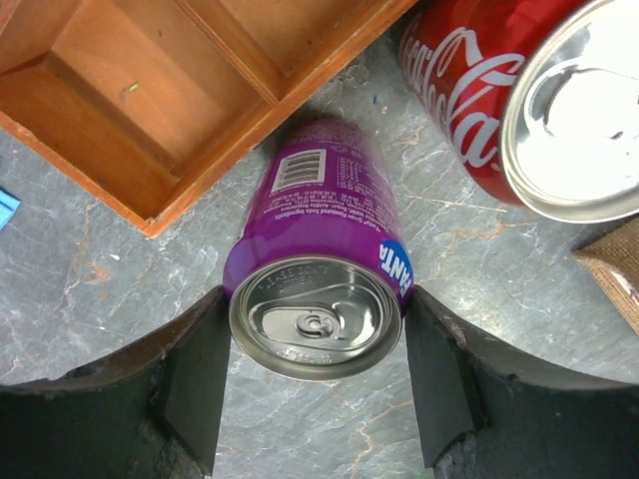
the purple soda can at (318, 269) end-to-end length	100 millimetres
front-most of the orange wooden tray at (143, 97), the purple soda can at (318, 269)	the purple soda can
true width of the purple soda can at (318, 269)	61 millimetres
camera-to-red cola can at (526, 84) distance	80 millimetres
